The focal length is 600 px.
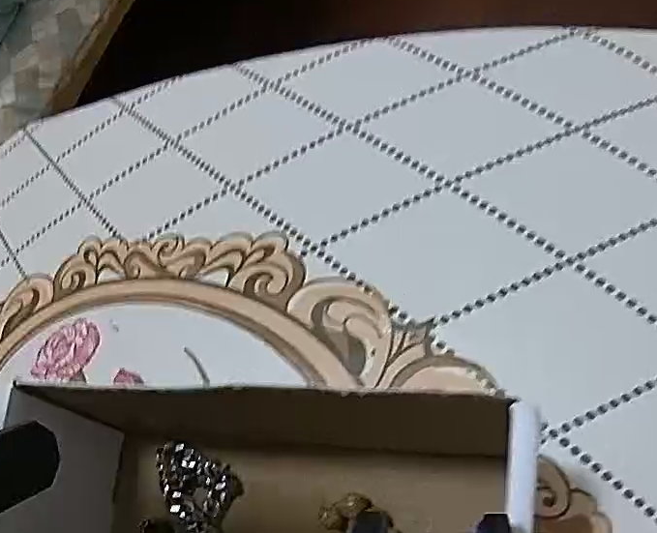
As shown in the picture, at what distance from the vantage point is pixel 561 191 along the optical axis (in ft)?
0.764

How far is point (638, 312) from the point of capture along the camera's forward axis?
19.8 centimetres

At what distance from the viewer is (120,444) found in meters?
0.245

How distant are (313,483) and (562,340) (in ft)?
0.347

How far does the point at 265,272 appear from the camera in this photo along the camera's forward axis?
263 millimetres

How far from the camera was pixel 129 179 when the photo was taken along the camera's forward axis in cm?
33.0

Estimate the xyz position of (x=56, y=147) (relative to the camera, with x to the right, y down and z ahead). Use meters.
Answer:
(-0.189, -0.088, 0.380)

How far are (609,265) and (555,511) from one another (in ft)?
0.314

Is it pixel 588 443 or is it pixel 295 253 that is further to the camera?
pixel 295 253

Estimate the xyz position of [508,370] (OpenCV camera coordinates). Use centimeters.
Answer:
(6.5, 3.7, 20.5)

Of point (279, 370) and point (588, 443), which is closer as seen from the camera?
point (588, 443)

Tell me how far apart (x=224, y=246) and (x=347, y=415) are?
0.135 m

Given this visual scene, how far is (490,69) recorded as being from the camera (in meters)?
0.277

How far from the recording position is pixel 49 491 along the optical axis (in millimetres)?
202

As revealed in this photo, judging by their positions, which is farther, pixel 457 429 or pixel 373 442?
pixel 373 442

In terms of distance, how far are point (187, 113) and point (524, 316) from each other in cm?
22.9

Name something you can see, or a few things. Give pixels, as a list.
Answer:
- silver chain (193, 507)

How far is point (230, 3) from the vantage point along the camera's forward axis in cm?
120.4
